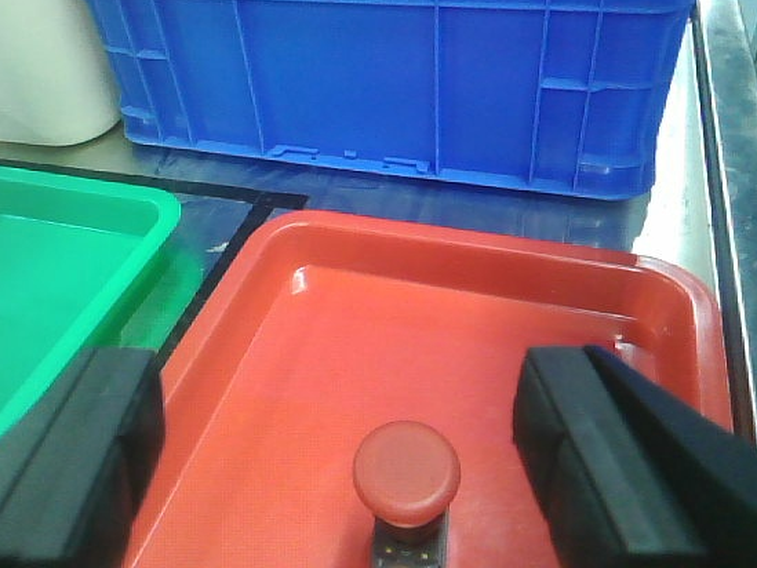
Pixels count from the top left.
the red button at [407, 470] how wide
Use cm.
3.6 centimetres
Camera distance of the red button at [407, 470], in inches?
9.4 inches
